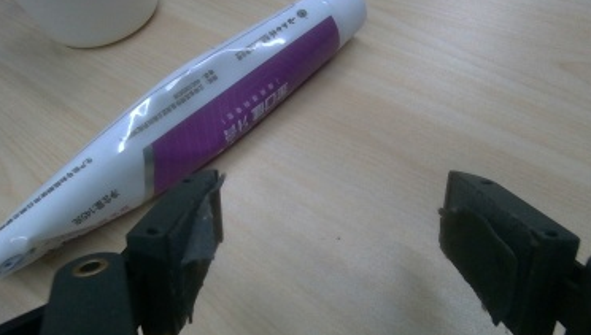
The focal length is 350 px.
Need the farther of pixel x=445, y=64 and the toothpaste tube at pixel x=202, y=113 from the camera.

Pixel x=445, y=64.

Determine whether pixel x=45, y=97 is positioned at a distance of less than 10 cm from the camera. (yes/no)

No.

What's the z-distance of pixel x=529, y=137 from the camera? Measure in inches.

5.7 in.

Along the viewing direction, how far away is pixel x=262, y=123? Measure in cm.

16.2 cm.

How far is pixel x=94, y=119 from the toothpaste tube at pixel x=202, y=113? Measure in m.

0.073 m.

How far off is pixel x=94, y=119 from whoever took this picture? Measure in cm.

17.3 cm.

